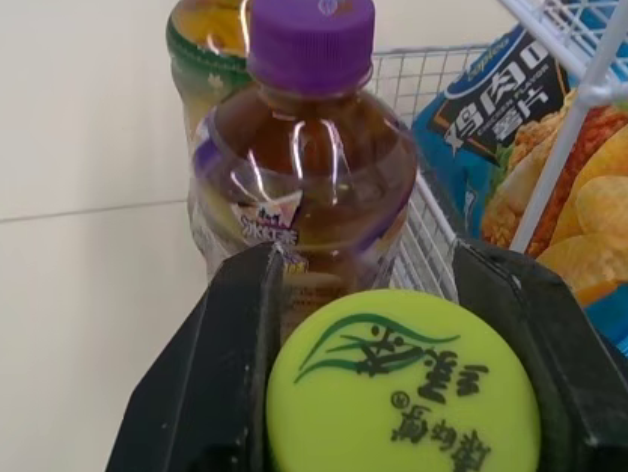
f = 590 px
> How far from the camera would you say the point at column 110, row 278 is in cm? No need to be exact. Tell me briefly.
Roughly 28 cm from the viewpoint.
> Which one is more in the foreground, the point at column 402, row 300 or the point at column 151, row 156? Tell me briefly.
Should be the point at column 402, row 300.
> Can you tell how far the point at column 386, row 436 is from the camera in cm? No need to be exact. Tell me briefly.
Looks like 6 cm.
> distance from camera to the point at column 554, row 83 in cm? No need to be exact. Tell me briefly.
About 22 cm from the camera.
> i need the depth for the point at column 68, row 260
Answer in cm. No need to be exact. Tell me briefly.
Close to 28 cm.
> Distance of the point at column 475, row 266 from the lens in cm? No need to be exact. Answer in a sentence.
That's 9 cm.
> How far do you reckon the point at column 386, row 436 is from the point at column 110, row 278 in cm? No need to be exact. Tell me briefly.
Roughly 24 cm.
